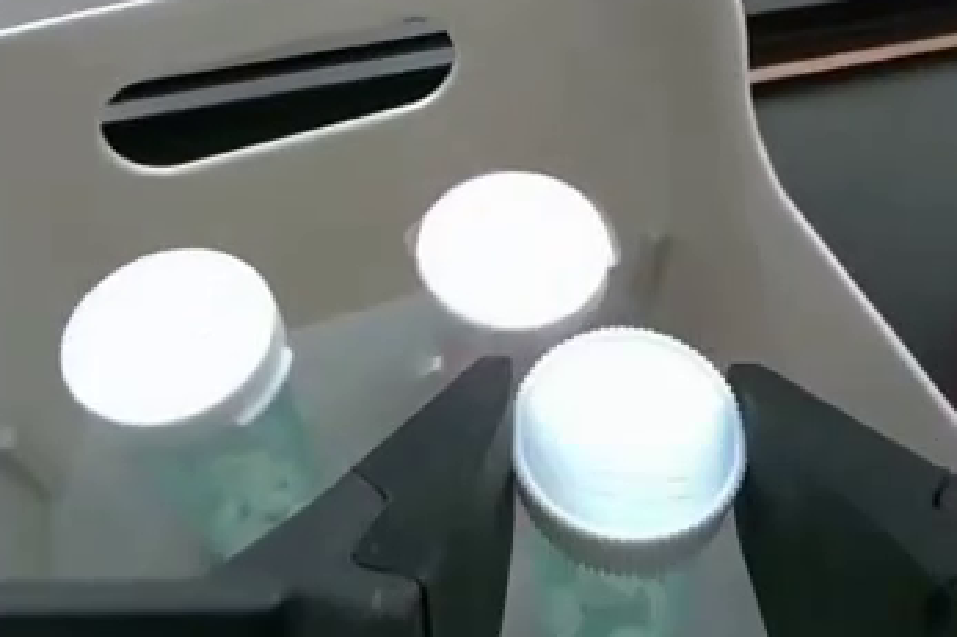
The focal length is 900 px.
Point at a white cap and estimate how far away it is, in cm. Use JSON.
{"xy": [630, 428], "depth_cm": 9.3}
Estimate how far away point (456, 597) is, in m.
0.069
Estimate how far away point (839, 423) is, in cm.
8.6
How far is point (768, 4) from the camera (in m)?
0.272
